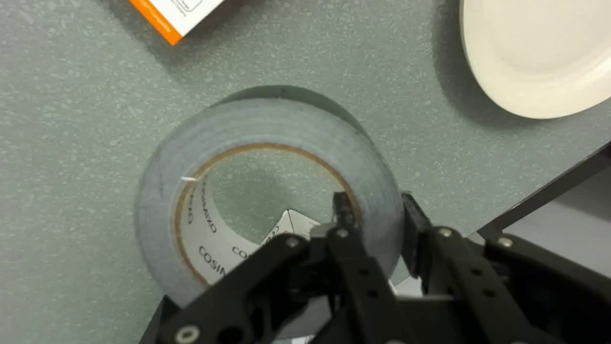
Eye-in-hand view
Which of point (3, 282) and point (438, 314) is the camera farther from? Use a full sentence.
Comparing how far point (3, 282) and point (438, 314) are from the camera, the farther is point (3, 282).
Length of the straight line joining point (438, 314) and point (75, 130)? Use a full sentence.
A string stretched from point (438, 314) to point (75, 130) would measure 0.31 m.
Straight-line distance, point (3, 282) to point (27, 145)? Tell me briefly.
The Euclidean distance from point (3, 282) to point (27, 145) measures 0.16 m.
Please report the distance between the lens and point (421, 76). Tell me briefly.
The z-distance from the camera to point (421, 76) is 0.34 m.
For this image, is the camera closer to point (108, 138) or not, when compared with point (361, 319)? Write 1 for yes and 0 for no.
0
Estimate how far from the lens point (75, 130) is. Use a full sentence.
In this image, the depth of point (75, 130) is roughly 0.29 m.
Along the viewing direction, how far away is point (27, 145)? Tell me briefly.
Measured from the camera, point (27, 145) is 0.29 m away.
